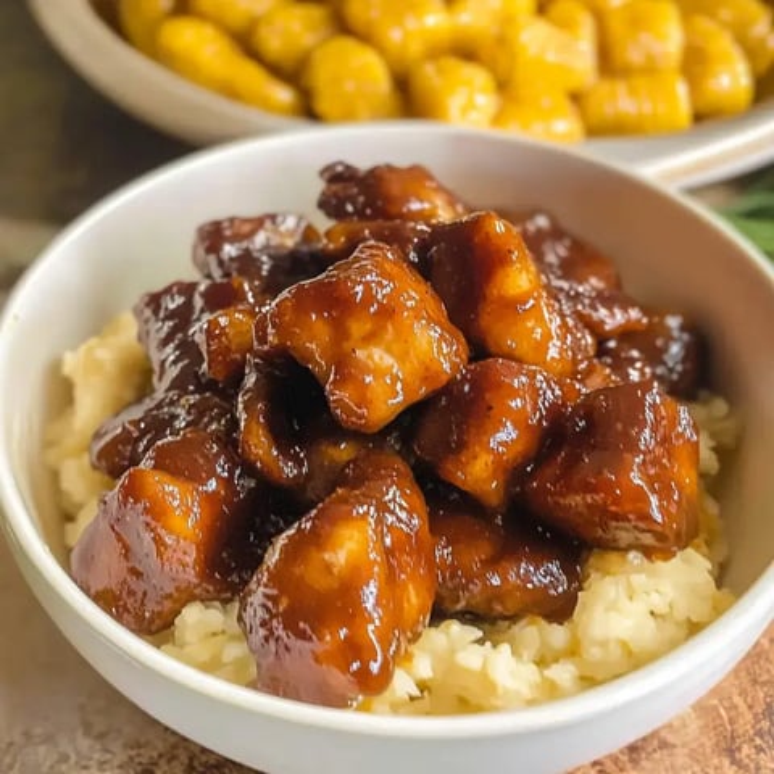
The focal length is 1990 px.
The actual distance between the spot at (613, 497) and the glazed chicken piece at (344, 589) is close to 6 centimeters.
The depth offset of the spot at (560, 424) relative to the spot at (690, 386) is -6 centimeters.
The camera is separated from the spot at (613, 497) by 38 centimeters.
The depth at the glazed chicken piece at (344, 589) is 36 centimeters.
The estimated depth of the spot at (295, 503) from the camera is 40 centimeters.
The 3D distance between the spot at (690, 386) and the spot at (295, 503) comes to 11 centimeters.
